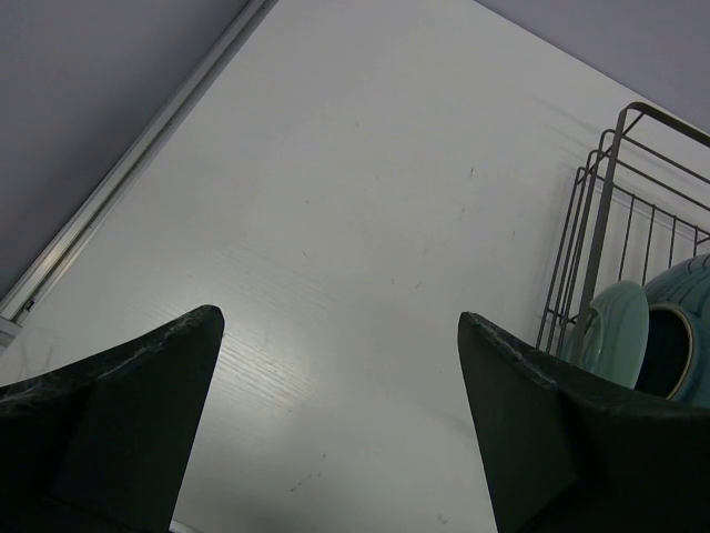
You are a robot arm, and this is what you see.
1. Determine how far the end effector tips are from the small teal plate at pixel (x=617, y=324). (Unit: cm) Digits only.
27.9
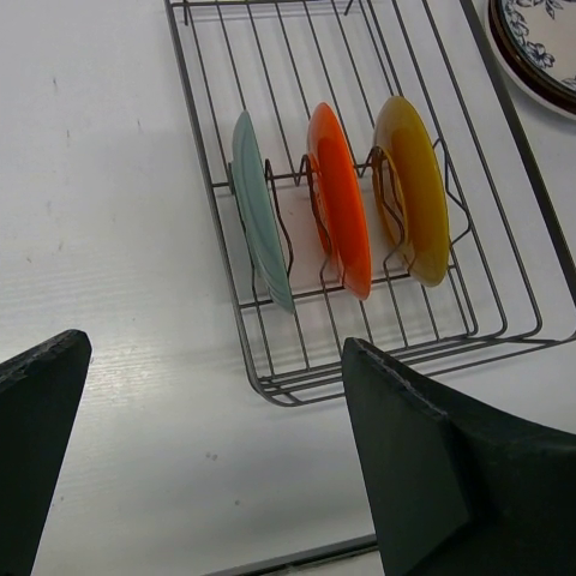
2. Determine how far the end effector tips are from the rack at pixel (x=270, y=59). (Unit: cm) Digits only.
40.5
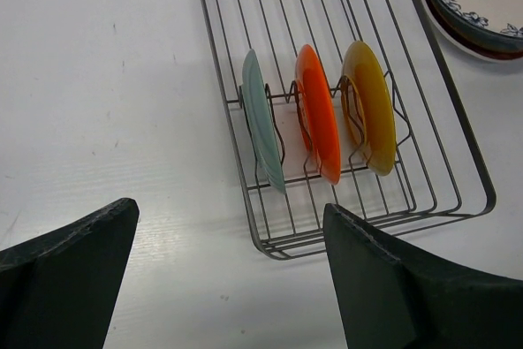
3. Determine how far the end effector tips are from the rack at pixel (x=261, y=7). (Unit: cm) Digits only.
41.5
